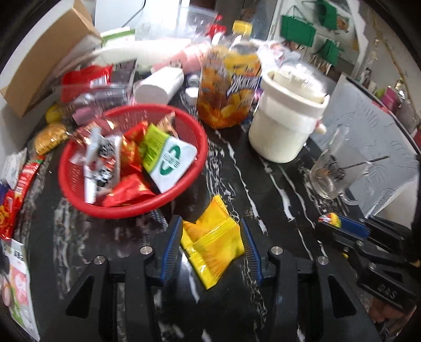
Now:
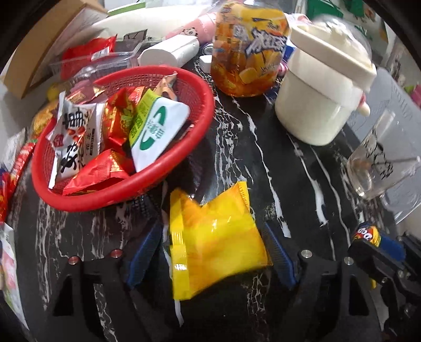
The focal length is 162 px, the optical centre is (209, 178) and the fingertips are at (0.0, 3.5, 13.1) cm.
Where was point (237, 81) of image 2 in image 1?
[219, 116]
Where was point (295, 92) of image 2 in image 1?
[264, 125]
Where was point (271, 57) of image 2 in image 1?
[246, 95]
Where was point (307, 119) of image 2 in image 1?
[273, 145]
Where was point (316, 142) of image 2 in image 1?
[281, 161]
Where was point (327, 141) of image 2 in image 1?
[290, 159]
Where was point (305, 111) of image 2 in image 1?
[271, 139]
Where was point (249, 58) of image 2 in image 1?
[229, 98]
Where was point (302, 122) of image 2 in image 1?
[270, 147]
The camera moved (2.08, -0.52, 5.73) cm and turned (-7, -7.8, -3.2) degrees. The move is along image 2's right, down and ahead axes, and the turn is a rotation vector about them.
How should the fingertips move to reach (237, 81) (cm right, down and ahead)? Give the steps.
Match in image 1: (219, 116)
Lens distortion: too large to triangulate
Depth by eye ≈ 18.8 cm
Right of the camera ≈ 3.7 cm
Down from the camera ≈ -13.0 cm
From the fingertips = (right, down, depth) - fingertips = (3.7, -13.0, 18.8) - (0.0, 3.5, 13.1) = (3.7, -16.5, 5.7) cm
Between the fingers? no
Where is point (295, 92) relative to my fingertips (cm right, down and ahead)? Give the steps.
Match in image 1: (264, 125)
Lens distortion: too large to triangulate
Depth by eye ≈ 13.9 cm
Right of the camera ≈ 9.3 cm
Down from the camera ≈ -9.2 cm
From the fingertips = (right, down, depth) - fingertips = (9.3, -9.2, 13.9) - (0.0, 3.5, 13.1) = (9.3, -12.7, 0.8) cm
Between the fingers? no
